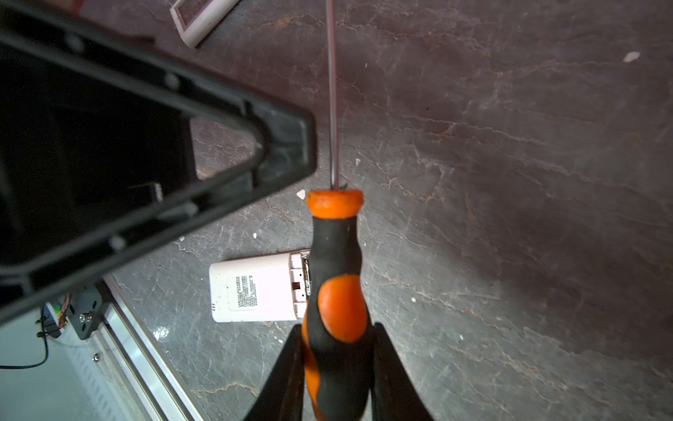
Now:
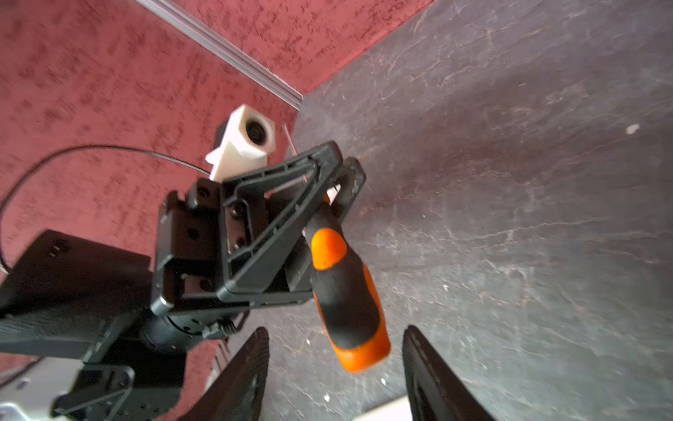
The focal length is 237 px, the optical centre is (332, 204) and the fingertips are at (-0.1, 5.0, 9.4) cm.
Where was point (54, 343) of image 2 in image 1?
out of view
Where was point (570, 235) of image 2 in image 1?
[505, 149]
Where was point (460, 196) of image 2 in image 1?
[420, 57]
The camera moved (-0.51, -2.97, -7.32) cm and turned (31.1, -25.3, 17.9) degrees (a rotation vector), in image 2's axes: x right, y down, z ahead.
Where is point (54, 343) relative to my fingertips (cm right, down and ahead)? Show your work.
Match in image 1: out of view, so can't triangulate
Depth ≈ 14.2 cm
Right of the camera ≈ -16.8 cm
Down from the camera ≈ 7.8 cm
Offset = (right, down, depth) - fingertips = (-16.8, 7.8, 14.2) - (-0.1, 5.0, 9.4) = (-16.7, 2.8, 4.8) cm
Between the fingers? no
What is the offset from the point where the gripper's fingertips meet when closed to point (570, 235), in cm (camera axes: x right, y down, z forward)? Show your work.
Match in image 1: (505, 149)
Lens distortion: small
With the camera's turn undone = (505, 149) rotated by (-31.1, 25.3, -17.9) degrees = (714, 185)
Parallax in x = 714 - 570 = 144 px
Pixels from centre = 714 - 332 = 382 px
Depth = (focal length * move right - pixels from centre * move ahead) / parallax = (237 * (-0.51) - 382 * (-7.32)) / 144 = (-120.87 - (-2796.24)) / 144 = 2675.37 / 144 = 18.6 cm
Right of the camera ≈ 18.8 cm
Down from the camera ≈ 2.3 cm
Offset = (right, down, depth) - fingertips = (18.8, 2.3, 18.6) - (-0.1, 5.0, 9.4) = (18.9, -2.7, 9.2) cm
Between the fingers? no
